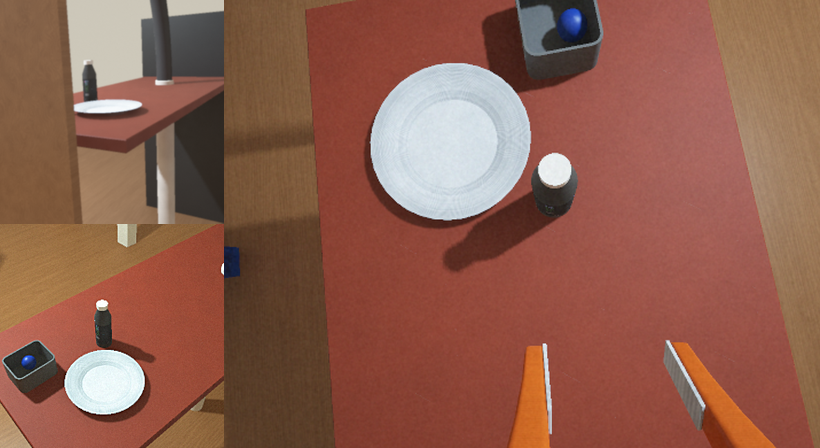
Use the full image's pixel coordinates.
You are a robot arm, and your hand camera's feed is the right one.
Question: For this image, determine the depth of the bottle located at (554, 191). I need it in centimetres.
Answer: The depth is 37.7 centimetres.

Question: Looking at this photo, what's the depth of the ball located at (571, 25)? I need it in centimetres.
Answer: Looks like 48.9 centimetres.

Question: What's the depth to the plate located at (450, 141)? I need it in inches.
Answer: Maybe 20.5 inches.

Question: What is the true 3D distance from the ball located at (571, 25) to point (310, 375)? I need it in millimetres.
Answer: About 1460 millimetres, straight-line.

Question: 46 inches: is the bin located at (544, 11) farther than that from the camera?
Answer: nope

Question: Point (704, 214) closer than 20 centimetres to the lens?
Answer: nope

